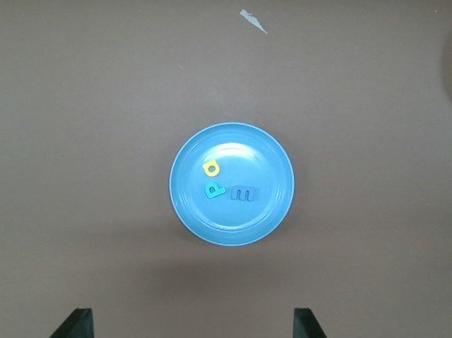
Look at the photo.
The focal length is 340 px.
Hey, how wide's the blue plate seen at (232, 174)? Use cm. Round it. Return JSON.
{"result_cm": 20}
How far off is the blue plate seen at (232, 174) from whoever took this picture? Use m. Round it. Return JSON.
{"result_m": 0.56}
